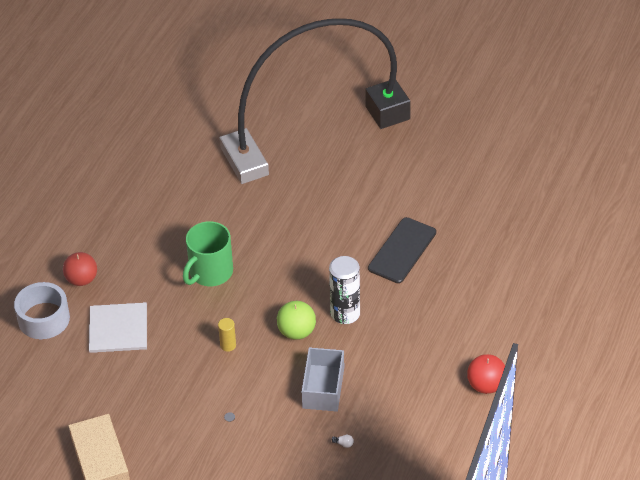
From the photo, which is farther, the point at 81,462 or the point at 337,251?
the point at 337,251

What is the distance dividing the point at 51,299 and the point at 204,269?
0.284 metres

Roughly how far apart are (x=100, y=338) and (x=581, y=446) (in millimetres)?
872

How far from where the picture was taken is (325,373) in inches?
134.81

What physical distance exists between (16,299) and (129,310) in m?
0.203

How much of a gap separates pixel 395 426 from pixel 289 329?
0.856 feet

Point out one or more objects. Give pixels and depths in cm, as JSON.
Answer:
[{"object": "can", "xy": [344, 289], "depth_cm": 342.2}]

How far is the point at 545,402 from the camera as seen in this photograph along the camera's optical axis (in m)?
3.375

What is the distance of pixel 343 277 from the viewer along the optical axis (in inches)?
133.87

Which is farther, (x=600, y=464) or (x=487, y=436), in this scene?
(x=600, y=464)

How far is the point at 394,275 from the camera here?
3562mm

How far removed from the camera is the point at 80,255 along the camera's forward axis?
354.8 centimetres

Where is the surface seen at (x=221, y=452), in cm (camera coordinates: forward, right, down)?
(332.2, -16.8, 36.2)

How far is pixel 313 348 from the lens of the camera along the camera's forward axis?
3403mm

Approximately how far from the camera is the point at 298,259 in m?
3.604

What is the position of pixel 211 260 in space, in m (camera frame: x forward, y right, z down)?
(3.512, -0.195, 0.037)

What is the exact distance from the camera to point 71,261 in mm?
3540
